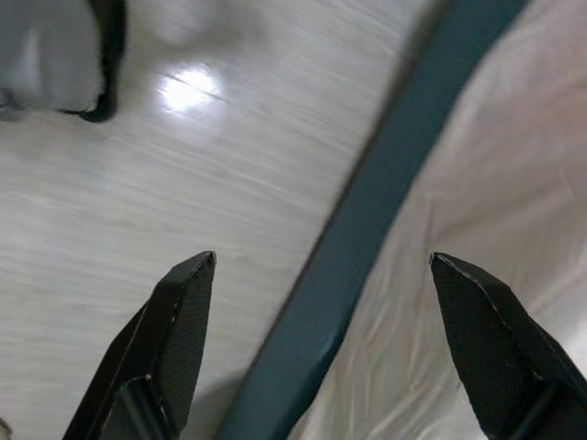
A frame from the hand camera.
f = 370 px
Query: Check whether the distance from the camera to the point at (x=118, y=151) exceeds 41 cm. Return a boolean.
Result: true
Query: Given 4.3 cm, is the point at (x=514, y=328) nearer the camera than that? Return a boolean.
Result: false
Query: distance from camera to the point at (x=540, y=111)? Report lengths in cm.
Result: 35.4
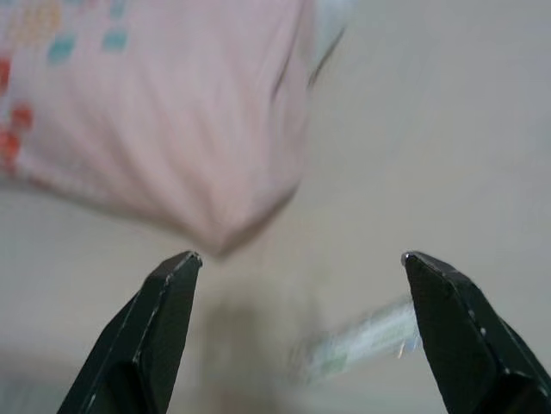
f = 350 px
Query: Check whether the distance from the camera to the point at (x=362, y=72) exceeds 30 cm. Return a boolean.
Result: true
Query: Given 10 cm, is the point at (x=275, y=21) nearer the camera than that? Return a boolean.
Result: false
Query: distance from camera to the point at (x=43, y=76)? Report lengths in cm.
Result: 30.5
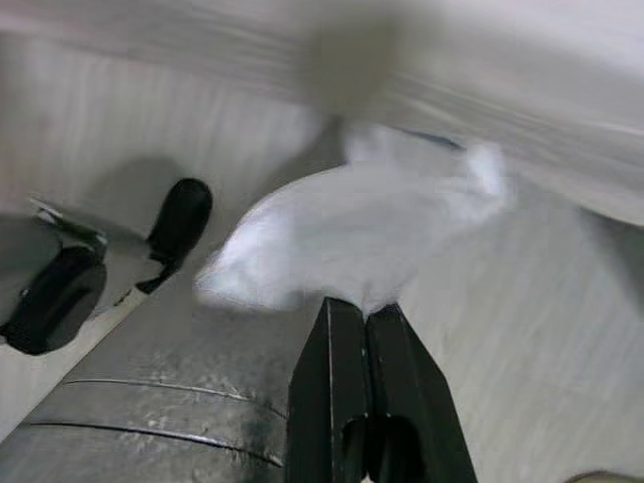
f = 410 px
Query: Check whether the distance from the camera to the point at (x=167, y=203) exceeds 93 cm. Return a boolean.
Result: false
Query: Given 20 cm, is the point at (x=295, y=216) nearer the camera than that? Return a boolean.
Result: true
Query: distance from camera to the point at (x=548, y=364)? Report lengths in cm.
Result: 70.3
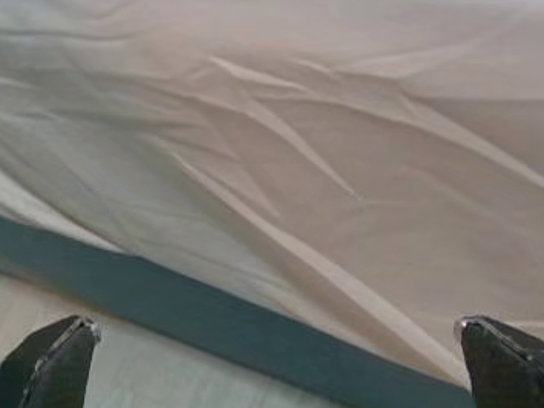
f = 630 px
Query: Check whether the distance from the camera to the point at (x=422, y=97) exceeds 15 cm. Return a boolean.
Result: true
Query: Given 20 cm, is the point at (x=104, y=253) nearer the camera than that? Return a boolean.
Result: false
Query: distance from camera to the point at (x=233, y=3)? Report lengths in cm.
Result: 23.1
